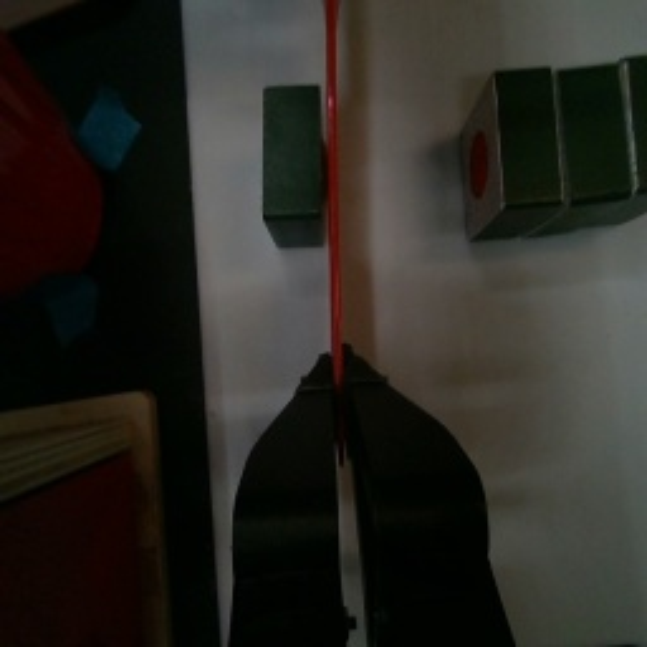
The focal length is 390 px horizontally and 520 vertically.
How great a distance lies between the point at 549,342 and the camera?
0.524ft

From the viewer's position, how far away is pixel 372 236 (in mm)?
167

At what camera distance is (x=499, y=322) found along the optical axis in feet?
0.52

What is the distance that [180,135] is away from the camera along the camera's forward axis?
0.566ft

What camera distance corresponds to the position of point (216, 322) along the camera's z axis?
0.17 meters

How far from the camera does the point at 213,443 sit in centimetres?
16.6

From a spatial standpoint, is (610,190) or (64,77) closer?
(610,190)

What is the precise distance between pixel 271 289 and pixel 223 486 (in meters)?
0.07

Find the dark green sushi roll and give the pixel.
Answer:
[552, 147]

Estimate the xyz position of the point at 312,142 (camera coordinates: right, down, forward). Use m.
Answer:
(-0.005, -0.047, 0.136)

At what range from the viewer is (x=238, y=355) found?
0.17 m

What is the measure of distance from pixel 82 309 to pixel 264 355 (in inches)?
3.30

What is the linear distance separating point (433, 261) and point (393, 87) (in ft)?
0.20

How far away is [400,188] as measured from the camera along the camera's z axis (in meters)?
0.17

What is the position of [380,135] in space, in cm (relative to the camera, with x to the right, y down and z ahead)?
(2.4, -6.1, 16.8)

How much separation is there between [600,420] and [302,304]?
0.419 feet
